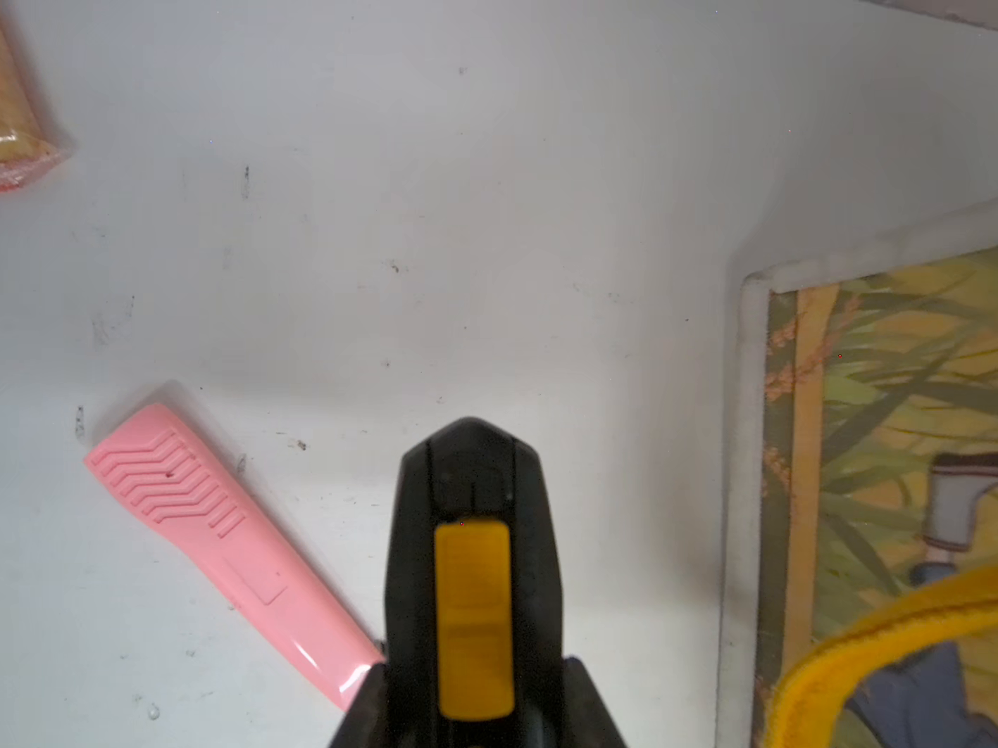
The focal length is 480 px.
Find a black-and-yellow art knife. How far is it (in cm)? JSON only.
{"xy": [470, 576], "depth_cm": 8.0}
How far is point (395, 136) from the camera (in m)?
0.225
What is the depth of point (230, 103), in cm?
21.3
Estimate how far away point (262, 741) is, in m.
0.188
